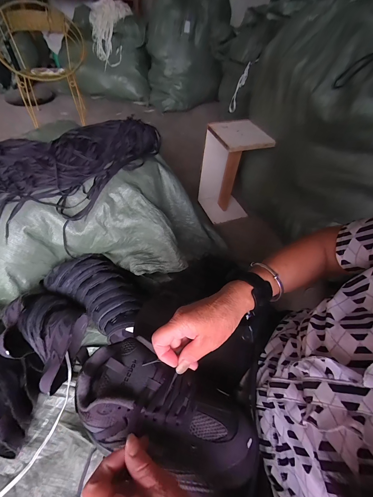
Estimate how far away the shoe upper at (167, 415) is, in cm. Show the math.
Edge pixels: (80, 372), (255, 475)
Real span ≈ 26.3 cm
Apparent span = √((255 − 80)² + (475 − 372)²) = 203 px
Focal length ≈ 220 px
Depth = focal length × real span / apparent span = 220 × 26.3 / 203 = 28.5 cm
